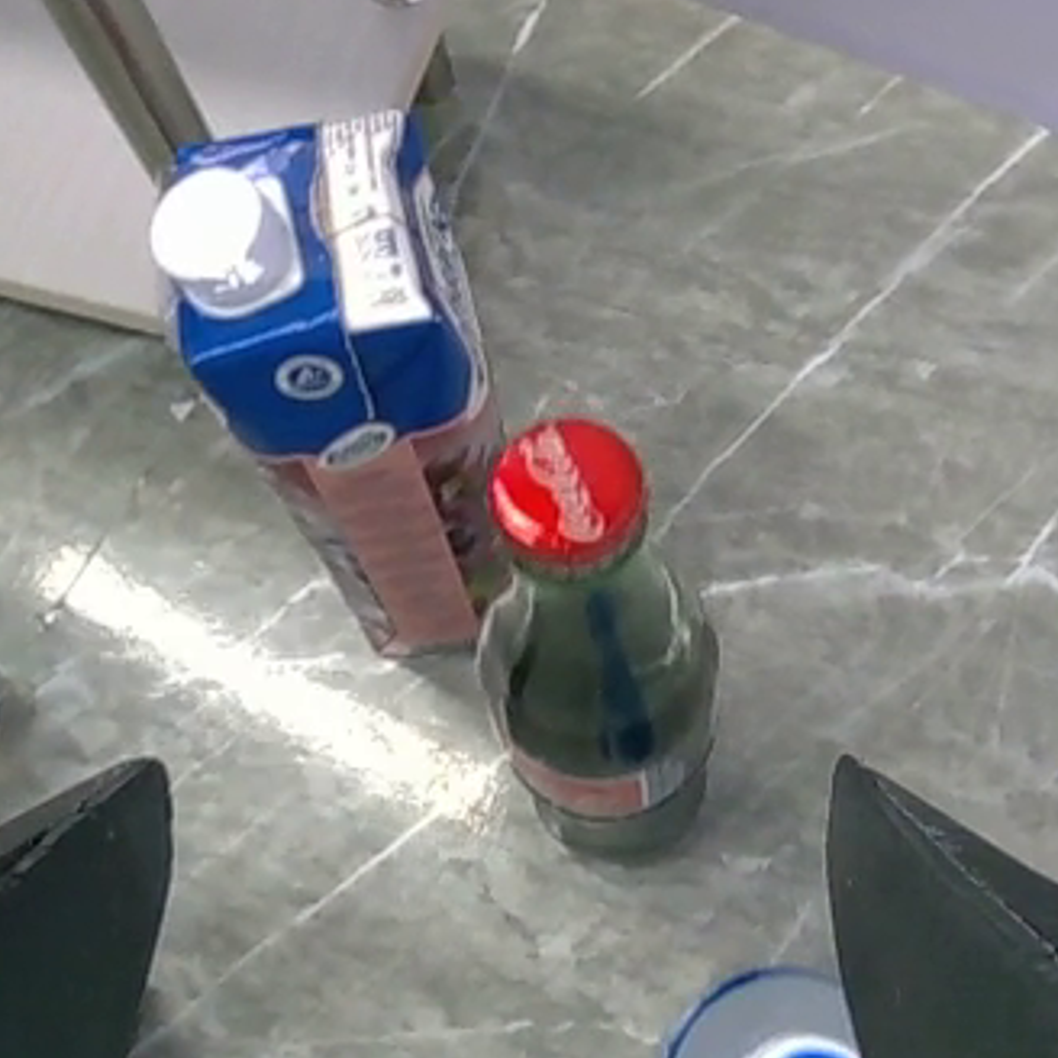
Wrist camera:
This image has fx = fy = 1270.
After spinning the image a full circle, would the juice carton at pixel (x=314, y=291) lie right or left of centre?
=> Left
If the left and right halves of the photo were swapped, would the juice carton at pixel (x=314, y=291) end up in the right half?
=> Yes
